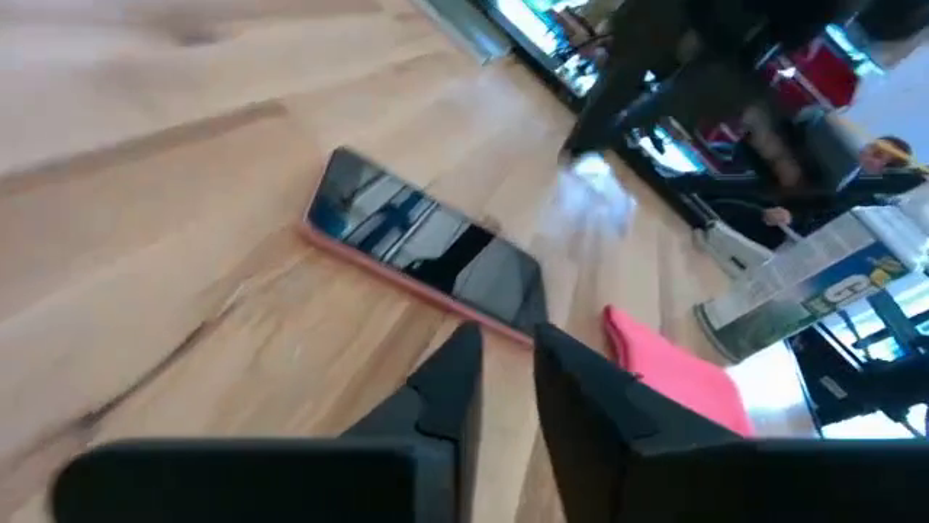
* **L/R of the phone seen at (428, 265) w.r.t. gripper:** left
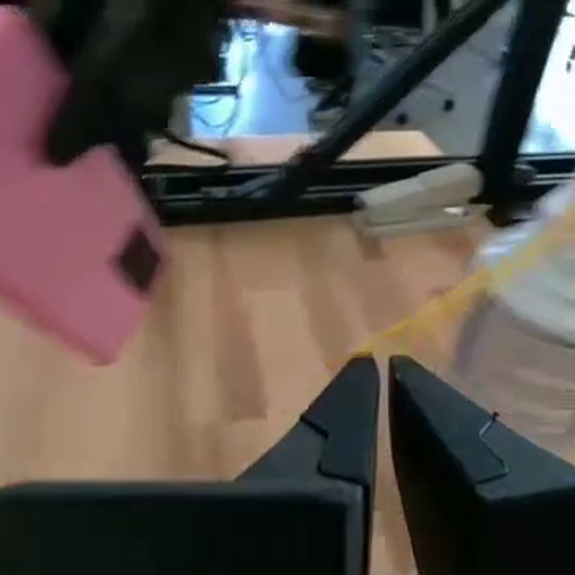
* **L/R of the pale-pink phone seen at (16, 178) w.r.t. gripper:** left
